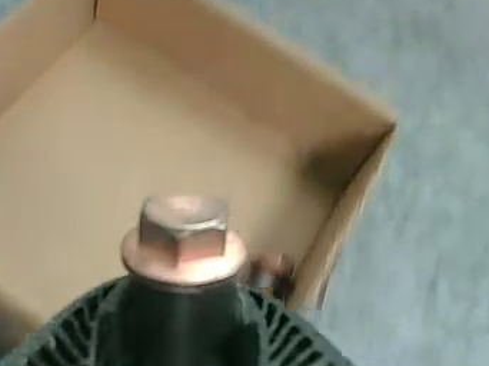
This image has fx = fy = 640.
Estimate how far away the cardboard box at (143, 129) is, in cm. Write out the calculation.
Real size ≈ 15.8 cm
Edges: (13, 336), (224, 3)
Size in pixels = √((224 − 13)² + (336 − 3)²) = 394 px
Distance from the camera = focal length × real size / size in pixels = 640 × 15.8 / 394 = 25.7 cm
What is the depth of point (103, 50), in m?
0.311
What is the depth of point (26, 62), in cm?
27.7
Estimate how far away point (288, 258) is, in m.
0.263
